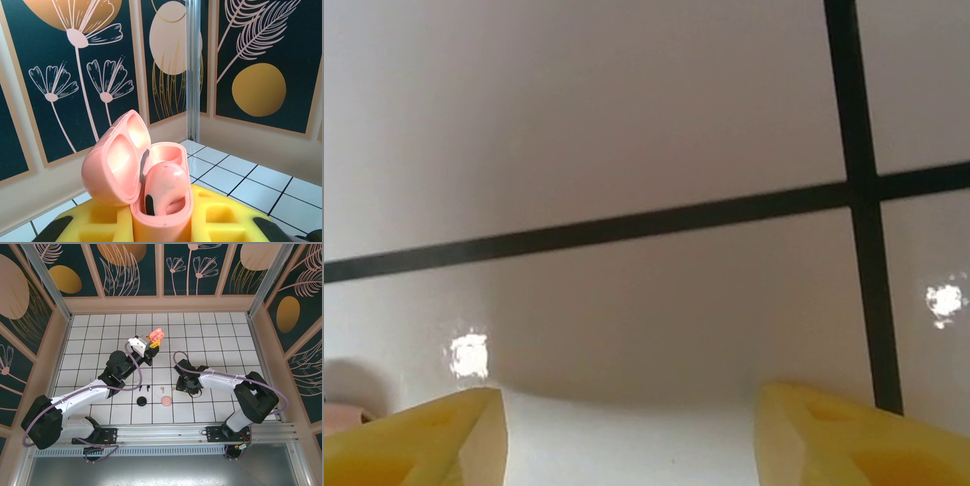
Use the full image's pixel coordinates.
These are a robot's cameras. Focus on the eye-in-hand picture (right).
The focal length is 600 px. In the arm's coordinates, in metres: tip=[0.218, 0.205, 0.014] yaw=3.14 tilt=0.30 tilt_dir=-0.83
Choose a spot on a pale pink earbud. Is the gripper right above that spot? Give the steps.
Pale pink earbud: pixel (327, 421)
Going straight down, the gripper lands at: (635, 397)
Offset right in the image: about -0.053 m
Offset up in the image: about -0.005 m
Image right, in the arm's axes = (cos(yaw), sin(yaw)) = (cos(3.14), sin(3.14)) = (-1.000, 0.002)
Image up, in the arm's axes = (-sin(yaw), cos(yaw)) = (-0.002, -1.000)
Move = offset right * image right + offset up * image up = -0.053 * (-1.000, 0.002) + (-0.005) * (-0.002, -1.000) = (0.053, 0.005) m
Target = tip + move = (0.218, 0.205) + (0.053, 0.005) = (0.271, 0.210) m
Length of the move = sqrt(0.053^2 + 0.005^2) = 0.053 m
Lined up (within 0.02 m)? 0.053 >= 0.02, so no
